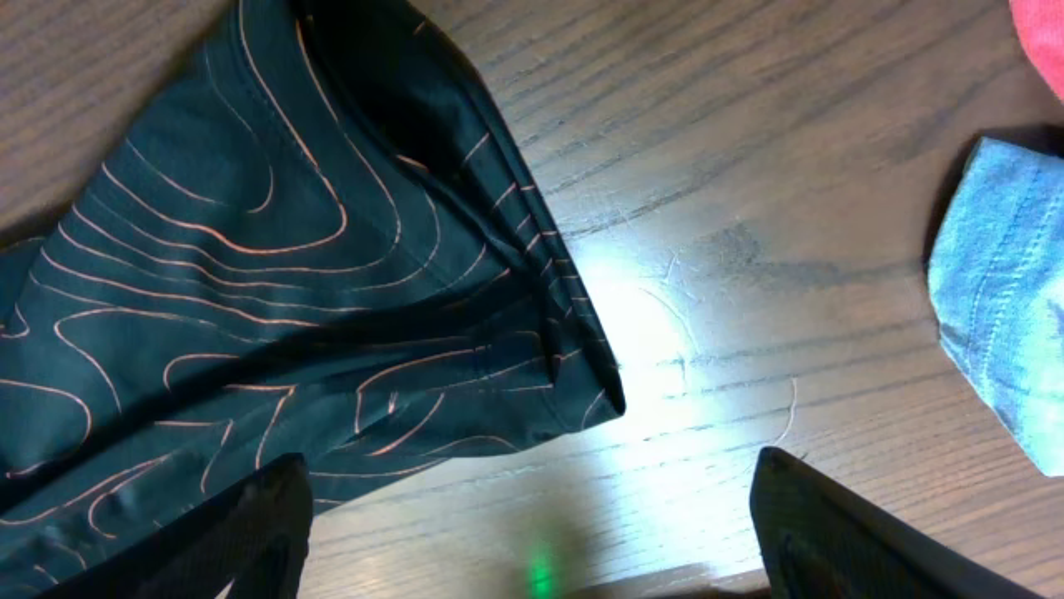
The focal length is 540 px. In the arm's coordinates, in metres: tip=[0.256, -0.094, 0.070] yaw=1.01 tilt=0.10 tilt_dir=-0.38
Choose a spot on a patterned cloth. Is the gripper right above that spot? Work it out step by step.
Patterned cloth: pixel (296, 290)
Going straight down, the gripper lands at: (523, 280)
Offset right in the picture ≈ -0.069 m
Offset up in the picture ≈ -0.003 m
Picture right, in the arm's axes = (cos(yaw), sin(yaw)) = (cos(1.01), sin(1.01)) = (0.532, 0.847)
Picture up, in the arm's axes = (-sin(yaw), cos(yaw)) = (-0.847, 0.532)
Move = offset right * picture right + offset up * picture up = -0.069 * (0.532, 0.847) + (-0.003) * (-0.847, 0.532) = (-0.034, -0.060) m
New position = tip + move = (0.256, -0.094) + (-0.034, -0.060) = (0.222, -0.154) m
Length of the move = sqrt((-0.034)^2 + (-0.060)^2) = 0.069 m
Lined up (within 0.02 m)? 0.069 >= 0.02, so no
